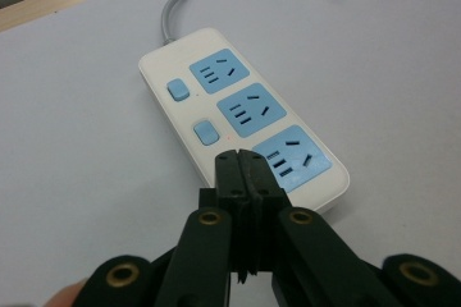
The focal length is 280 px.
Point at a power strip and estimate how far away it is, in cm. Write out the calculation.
Location: (227, 111)
Opposite edges: (197, 167), (277, 94)
Size in the image = sqrt((277 - 197)^2 + (167 - 94)^2) = 108 px
Physical size ≈ 7.2 cm
Depth = focal length * physical size / size in the image = 280 * 7.2 / 108 = 18.7 cm
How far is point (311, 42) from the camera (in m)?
0.249
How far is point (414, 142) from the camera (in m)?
0.191
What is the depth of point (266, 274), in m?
0.160
